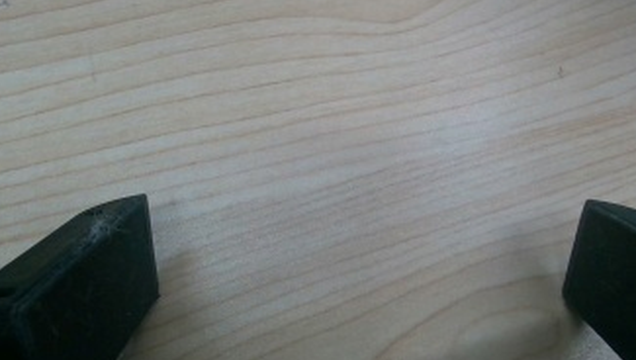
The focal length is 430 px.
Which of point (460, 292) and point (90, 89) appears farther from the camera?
point (90, 89)

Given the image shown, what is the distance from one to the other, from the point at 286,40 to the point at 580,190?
3.61 inches

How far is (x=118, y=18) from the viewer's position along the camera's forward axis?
0.442 feet

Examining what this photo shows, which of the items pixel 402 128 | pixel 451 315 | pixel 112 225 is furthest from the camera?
pixel 402 128

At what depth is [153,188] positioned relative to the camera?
0.11 m

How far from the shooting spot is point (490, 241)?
10.2 centimetres

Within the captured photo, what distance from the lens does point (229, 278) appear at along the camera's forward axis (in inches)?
3.84

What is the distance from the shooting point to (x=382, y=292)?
9.6cm

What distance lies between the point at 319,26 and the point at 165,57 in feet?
0.16

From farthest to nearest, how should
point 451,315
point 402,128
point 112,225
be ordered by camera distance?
point 402,128 → point 451,315 → point 112,225

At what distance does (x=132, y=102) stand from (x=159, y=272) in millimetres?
51

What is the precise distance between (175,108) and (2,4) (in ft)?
0.24

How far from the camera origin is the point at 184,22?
13.4 cm

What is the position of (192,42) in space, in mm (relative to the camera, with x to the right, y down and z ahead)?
(-38, -42, 130)

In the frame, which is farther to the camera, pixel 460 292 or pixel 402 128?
pixel 402 128

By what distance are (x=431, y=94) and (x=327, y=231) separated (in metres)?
0.05

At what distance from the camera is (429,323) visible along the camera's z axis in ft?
0.30

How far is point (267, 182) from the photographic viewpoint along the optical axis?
0.11m

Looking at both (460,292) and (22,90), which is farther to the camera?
(22,90)

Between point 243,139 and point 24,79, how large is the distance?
0.07m

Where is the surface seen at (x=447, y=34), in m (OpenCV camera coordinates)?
(0.040, -0.045, 0.132)

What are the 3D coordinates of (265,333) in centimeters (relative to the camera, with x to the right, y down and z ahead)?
(-1.2, 3.4, 9.2)

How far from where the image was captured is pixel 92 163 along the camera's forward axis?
0.11m
